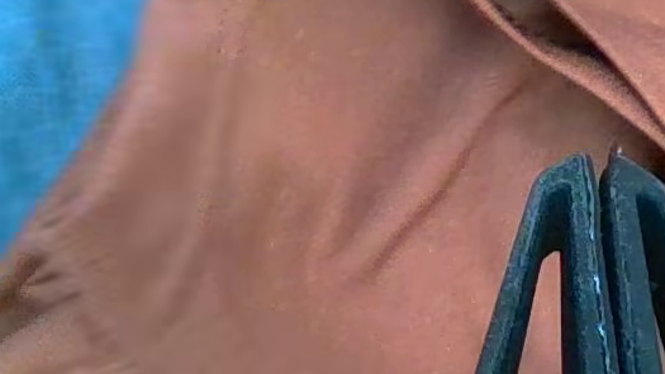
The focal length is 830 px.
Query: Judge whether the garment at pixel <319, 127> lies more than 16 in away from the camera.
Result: no
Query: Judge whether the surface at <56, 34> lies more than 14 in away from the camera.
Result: no
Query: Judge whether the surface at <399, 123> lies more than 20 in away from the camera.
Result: no
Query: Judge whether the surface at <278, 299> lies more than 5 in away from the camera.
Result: yes
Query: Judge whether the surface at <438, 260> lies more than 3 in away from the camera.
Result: yes
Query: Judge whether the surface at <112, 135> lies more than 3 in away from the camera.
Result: yes
